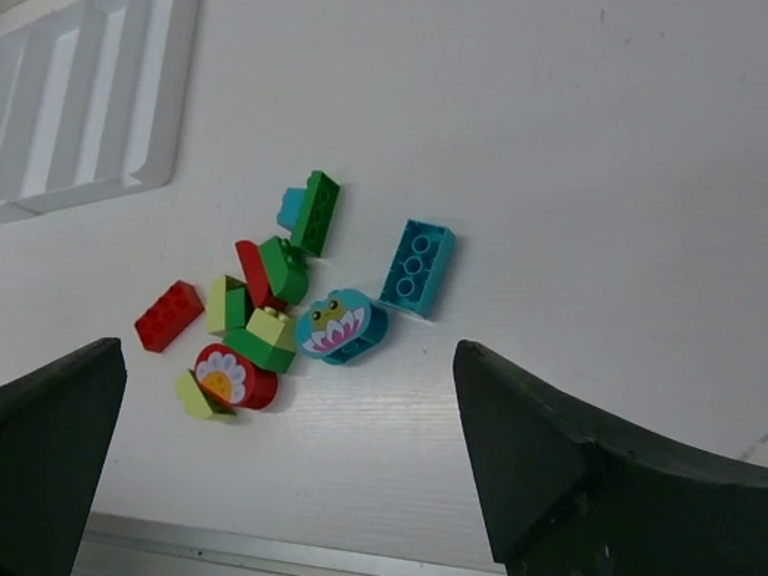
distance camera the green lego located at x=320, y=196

18.1 inches.

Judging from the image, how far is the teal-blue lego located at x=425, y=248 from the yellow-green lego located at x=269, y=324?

5.1 inches.

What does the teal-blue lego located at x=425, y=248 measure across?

1.4 inches.

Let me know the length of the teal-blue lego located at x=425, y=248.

2.5 inches.

